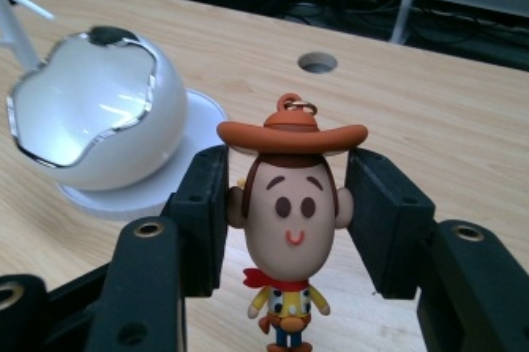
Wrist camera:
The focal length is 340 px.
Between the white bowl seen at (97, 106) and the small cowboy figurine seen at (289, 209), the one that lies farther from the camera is the white bowl.
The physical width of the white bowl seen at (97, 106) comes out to twelve centimetres.
